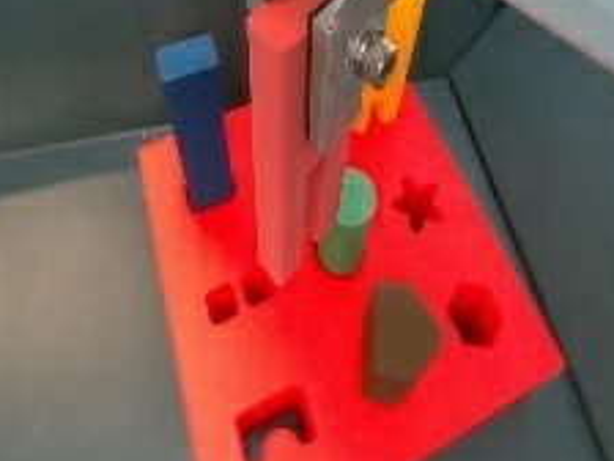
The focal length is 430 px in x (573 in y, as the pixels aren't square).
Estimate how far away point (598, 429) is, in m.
0.295
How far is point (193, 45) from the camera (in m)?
0.245
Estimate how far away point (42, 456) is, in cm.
28.8
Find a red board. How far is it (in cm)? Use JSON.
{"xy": [248, 349], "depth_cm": 27.1}
